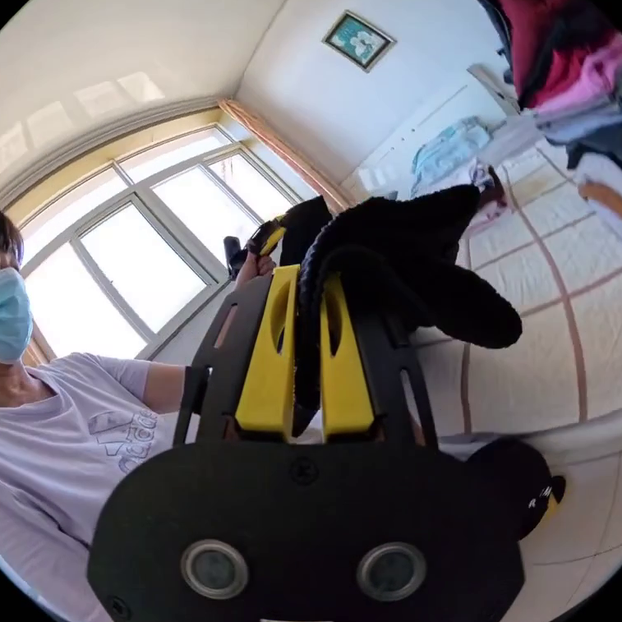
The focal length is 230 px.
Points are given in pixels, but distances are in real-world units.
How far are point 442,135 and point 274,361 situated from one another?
2223mm

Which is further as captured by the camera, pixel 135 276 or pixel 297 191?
pixel 297 191

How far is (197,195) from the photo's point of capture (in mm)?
1784

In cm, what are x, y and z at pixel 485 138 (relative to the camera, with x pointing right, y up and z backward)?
(119.2, 114.8, -101.2)

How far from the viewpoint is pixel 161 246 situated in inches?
60.58

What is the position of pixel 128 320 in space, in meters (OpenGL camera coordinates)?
(-1.278, -0.081, -1.311)

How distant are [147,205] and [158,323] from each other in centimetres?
99.7

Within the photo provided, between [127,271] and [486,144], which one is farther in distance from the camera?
[127,271]

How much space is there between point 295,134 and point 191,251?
1.685 metres

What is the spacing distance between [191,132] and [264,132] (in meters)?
0.851

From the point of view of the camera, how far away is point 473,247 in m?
0.519

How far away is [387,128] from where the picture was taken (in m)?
1.651

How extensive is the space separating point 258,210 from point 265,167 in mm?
662

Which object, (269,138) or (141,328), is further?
(269,138)

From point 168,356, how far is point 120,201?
135.6 centimetres

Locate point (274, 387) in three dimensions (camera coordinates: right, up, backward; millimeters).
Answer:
(-11, -24, -69)

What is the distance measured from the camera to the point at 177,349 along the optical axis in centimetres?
130.6

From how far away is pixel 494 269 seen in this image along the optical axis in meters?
0.403

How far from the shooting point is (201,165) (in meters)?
1.850

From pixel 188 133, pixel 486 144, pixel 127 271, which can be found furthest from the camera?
pixel 188 133

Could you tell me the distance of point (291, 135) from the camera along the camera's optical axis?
2068 mm

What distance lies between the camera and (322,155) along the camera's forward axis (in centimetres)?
211.4

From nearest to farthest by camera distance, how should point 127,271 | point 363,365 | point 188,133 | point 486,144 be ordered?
1. point 363,365
2. point 486,144
3. point 127,271
4. point 188,133
